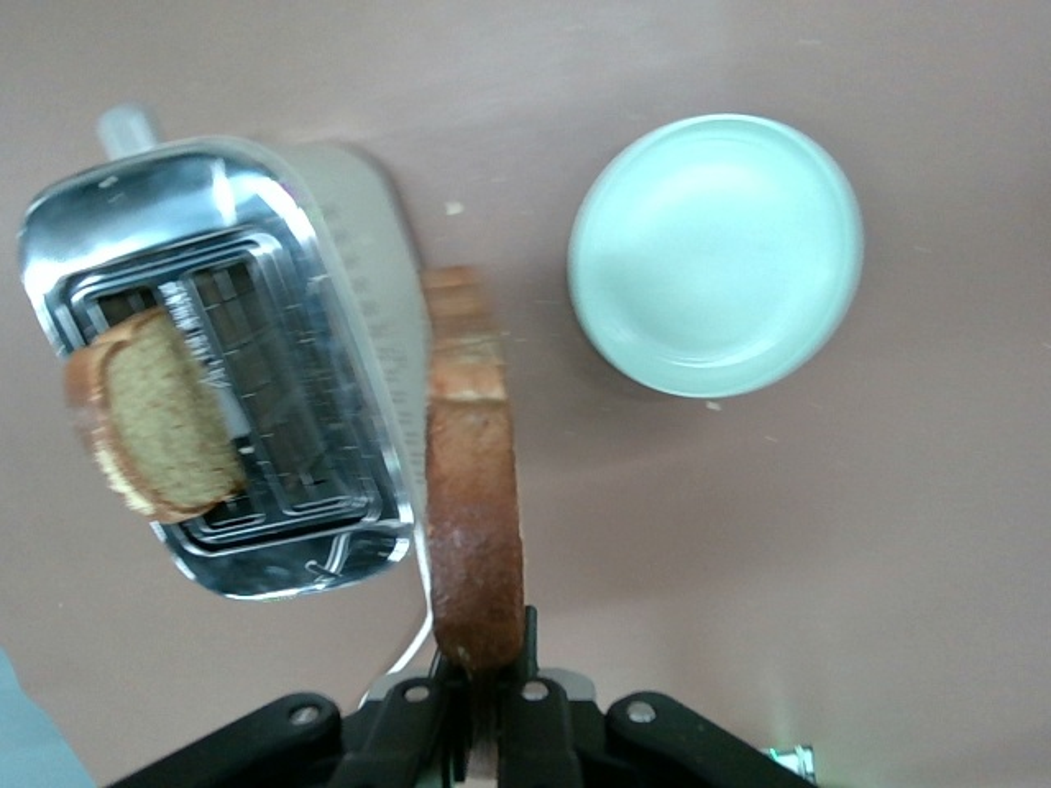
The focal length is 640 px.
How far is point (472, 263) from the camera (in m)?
0.48
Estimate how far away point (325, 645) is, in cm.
62.0
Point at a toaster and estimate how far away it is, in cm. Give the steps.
Pixel: (275, 253)
Opposite edges: (170, 142), (346, 583)
Size in pixels = √((346 - 170)² + (583 - 142)²) = 475 px
Real size ≈ 24.4 cm
Depth = focal length × real size / size in pixels = 640 × 24.4 / 475 = 32.9 cm
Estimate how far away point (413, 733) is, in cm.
10.3
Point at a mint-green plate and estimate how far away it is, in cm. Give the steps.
Pixel: (716, 245)
Opposite edges: (570, 256), (861, 256)
Size in pixels = 861 - 570 = 291 px
Real size ≈ 20.5 cm
Depth = focal length × real size / size in pixels = 640 × 20.5 / 291 = 45.1 cm
